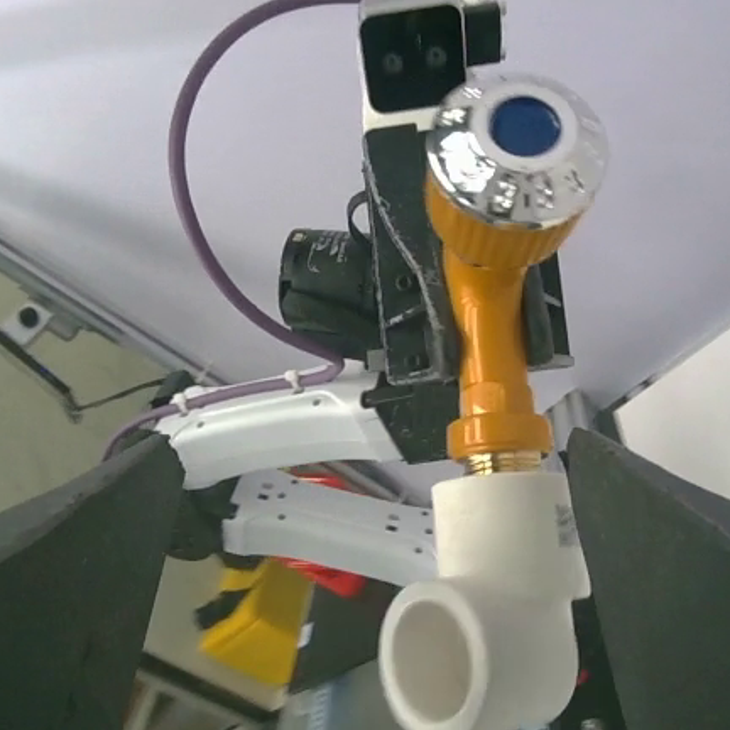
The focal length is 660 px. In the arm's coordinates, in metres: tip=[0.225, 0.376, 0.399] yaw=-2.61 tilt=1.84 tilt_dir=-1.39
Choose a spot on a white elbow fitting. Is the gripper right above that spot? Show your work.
White elbow fitting: pixel (477, 646)
Going straight down, the gripper lands at: (466, 507)
Gap right in the picture ≈ -0.013 m
Gap up in the picture ≈ -0.026 m
Picture right, in the arm's axes = (cos(yaw), sin(yaw)) = (cos(-2.61), sin(-2.61)) = (-0.862, -0.507)
Picture up, in the arm's axes = (-sin(yaw), cos(yaw)) = (0.507, -0.862)
Move = gap right * picture right + gap up * picture up = -0.013 * (-0.862, -0.507) + (-0.026) * (0.507, -0.862) = (-0.002, 0.029) m
New position = tip + move = (0.225, 0.376) + (-0.002, 0.029) = (0.223, 0.405) m
Distance to move = sqrt((-0.002)^2 + 0.029^2) = 0.029 m
Lined up (within 0.02 m)? 0.029 >= 0.02, so no
